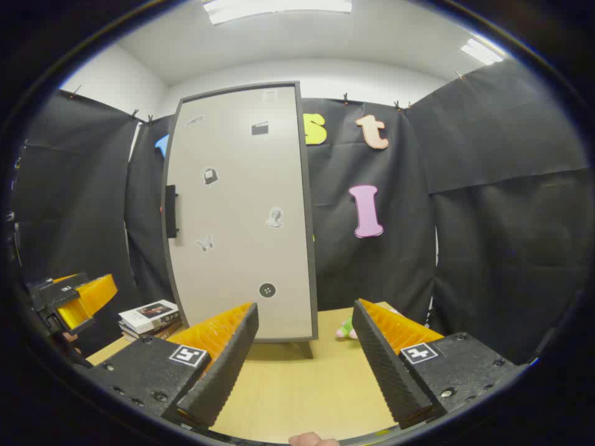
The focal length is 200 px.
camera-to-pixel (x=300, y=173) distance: 46.2 centimetres.
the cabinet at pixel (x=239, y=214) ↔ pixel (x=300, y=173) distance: 18.1 centimetres.
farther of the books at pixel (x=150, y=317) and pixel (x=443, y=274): Pixel (x=443, y=274).
